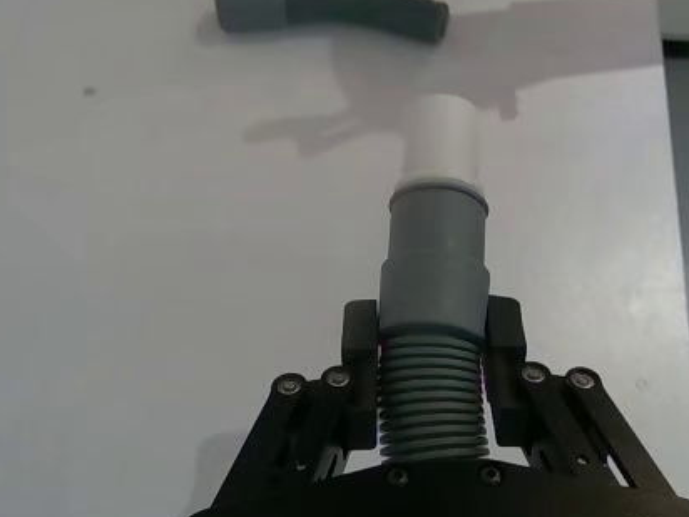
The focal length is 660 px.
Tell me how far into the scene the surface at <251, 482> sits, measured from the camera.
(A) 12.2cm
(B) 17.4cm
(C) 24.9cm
A
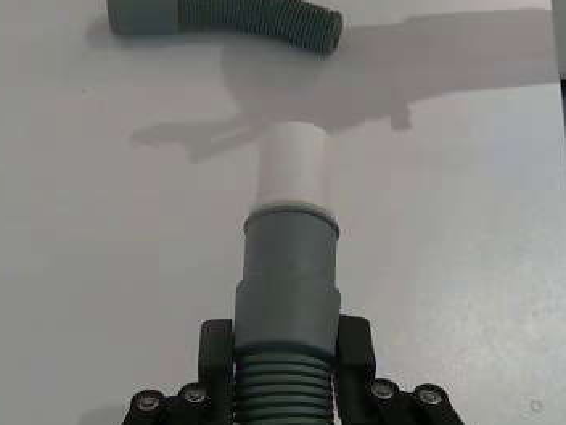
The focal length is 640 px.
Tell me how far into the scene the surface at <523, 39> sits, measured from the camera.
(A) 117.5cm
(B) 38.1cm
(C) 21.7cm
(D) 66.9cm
B
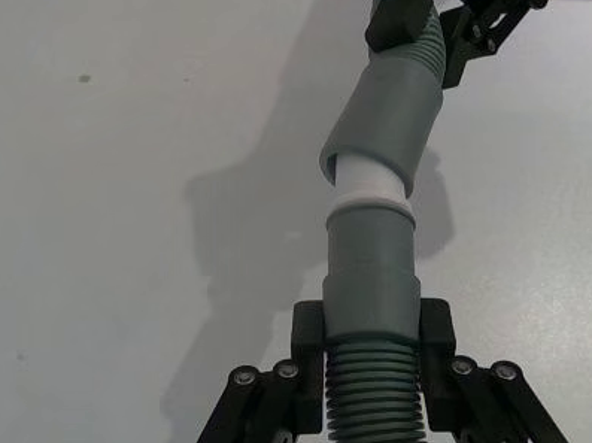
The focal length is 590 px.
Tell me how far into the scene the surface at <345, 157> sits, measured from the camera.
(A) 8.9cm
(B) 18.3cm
B
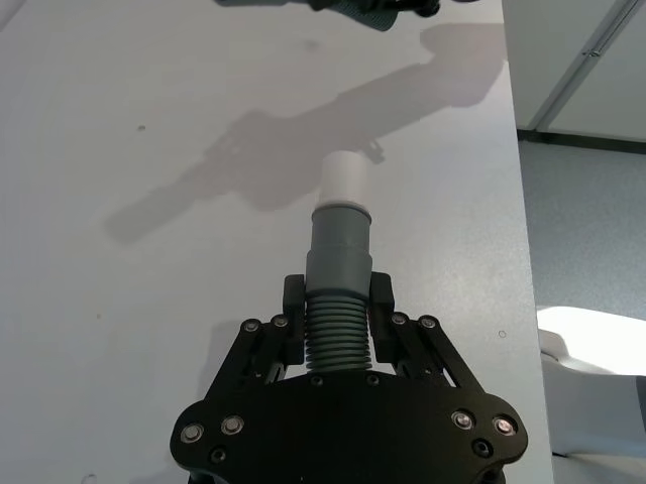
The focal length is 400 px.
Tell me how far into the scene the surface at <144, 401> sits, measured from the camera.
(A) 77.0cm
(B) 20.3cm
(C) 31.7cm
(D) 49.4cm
B
